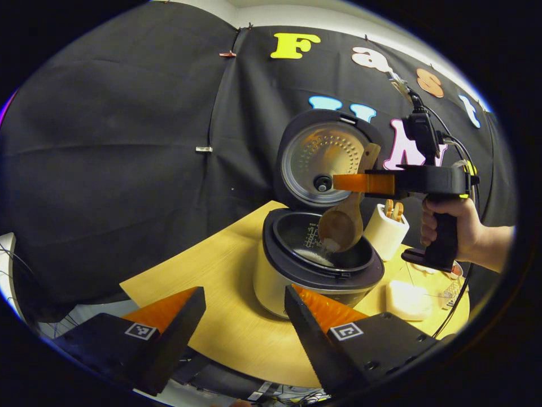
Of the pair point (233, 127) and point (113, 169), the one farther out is point (233, 127).
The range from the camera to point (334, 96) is 28 in.
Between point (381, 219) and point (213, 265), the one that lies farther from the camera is point (381, 219).
